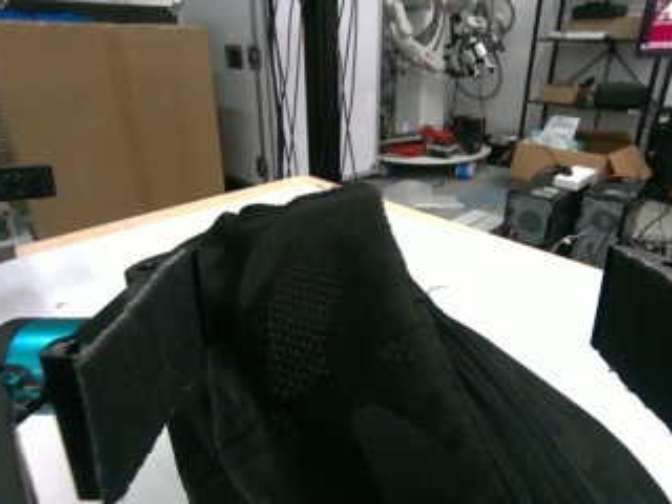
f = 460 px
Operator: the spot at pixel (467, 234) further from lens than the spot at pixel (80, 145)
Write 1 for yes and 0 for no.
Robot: 0
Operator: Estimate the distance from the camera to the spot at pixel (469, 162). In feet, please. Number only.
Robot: 9.5
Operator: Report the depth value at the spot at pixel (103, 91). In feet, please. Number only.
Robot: 5.4
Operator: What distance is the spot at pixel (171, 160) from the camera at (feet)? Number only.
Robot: 6.2
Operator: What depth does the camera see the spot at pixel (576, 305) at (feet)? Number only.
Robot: 1.2
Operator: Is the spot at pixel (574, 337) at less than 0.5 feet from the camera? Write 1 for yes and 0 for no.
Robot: 0
